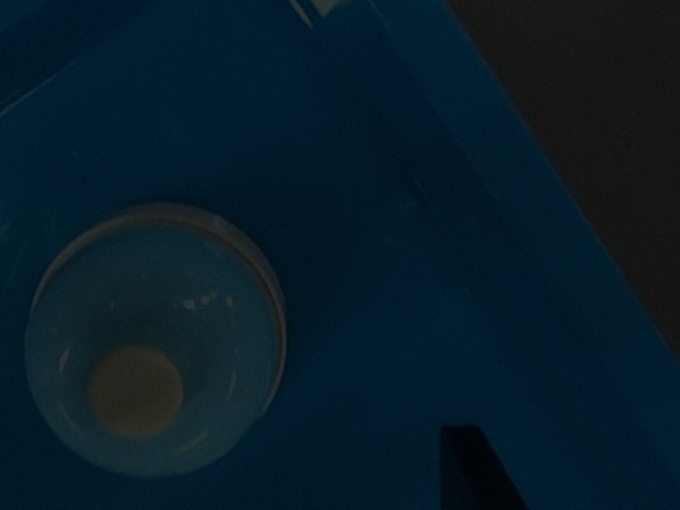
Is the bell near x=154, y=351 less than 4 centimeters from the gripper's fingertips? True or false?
True.
